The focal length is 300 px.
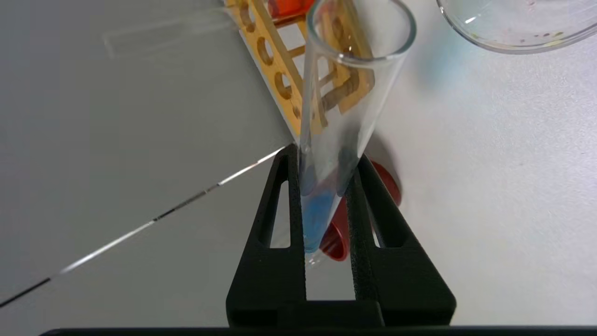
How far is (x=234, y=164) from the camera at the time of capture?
1.423 feet

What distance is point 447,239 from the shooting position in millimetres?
300

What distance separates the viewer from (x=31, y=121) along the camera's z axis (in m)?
0.341

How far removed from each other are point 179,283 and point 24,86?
0.295 metres

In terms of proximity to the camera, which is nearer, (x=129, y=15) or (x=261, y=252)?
(x=261, y=252)

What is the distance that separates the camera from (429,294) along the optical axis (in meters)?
0.068

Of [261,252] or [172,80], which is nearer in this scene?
[261,252]

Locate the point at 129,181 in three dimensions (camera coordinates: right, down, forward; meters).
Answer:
(-0.208, 0.020, 0.377)

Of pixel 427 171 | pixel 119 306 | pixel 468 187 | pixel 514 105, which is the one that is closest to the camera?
pixel 514 105

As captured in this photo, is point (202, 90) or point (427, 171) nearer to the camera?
point (427, 171)

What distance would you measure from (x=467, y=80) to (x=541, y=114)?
49 mm

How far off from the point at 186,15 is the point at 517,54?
40.1 centimetres

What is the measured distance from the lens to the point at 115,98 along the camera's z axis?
0.377m

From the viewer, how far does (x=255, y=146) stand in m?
0.449

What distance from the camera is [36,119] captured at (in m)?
0.342

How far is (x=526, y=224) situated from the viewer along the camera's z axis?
0.736 ft

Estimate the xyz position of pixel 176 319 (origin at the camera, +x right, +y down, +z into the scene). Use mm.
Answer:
(-154, 200, 387)

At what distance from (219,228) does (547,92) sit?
375mm

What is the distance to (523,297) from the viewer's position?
25.9cm

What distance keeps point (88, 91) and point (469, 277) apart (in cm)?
48.0

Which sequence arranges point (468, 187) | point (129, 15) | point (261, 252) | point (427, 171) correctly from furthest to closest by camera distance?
point (129, 15)
point (427, 171)
point (468, 187)
point (261, 252)

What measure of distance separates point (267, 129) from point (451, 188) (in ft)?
0.902

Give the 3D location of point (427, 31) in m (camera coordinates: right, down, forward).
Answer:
(0.095, -0.096, 0.214)
